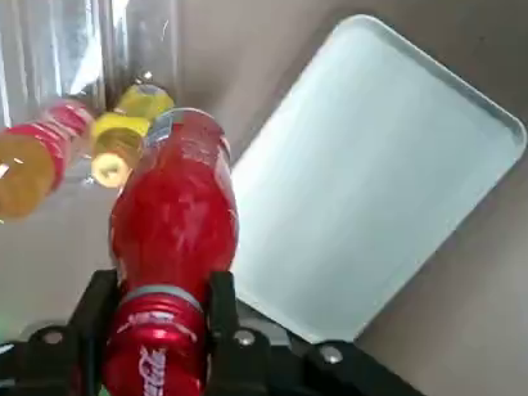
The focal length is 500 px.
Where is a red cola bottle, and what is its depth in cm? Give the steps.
Location: (170, 219)
Endpoints: (114, 259), (230, 264)
Span in pixels = √((230 - 114)² + (264 - 259)²) = 116 px
Real span ≈ 3.9 cm
Depth = focal length · real span / span in pixels = 500 · 3.9 / 116 = 16.8 cm
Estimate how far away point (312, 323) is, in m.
0.665
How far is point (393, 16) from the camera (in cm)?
55.9
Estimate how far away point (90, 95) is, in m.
0.602
